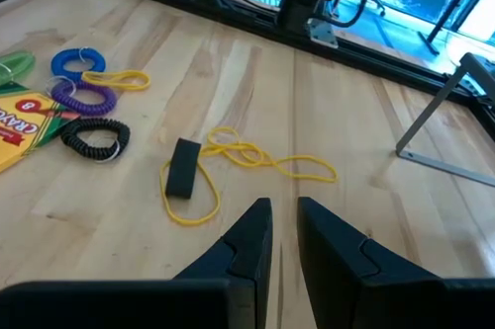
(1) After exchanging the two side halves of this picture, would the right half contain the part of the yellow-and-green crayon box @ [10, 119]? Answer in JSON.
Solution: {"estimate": "yes"}
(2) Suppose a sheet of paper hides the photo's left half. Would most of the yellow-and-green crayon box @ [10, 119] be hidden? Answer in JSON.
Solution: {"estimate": "yes"}
